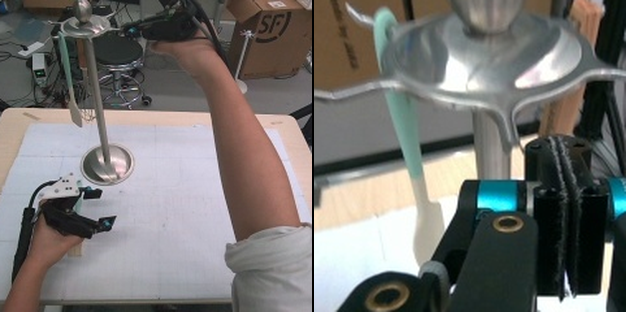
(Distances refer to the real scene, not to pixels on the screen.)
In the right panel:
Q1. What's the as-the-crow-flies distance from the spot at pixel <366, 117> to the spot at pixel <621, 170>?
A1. 118.9 cm

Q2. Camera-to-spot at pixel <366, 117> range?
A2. 177.6 cm

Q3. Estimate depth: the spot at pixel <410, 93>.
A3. 12.5 cm

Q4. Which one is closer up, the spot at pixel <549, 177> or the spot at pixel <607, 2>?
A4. the spot at pixel <549, 177>

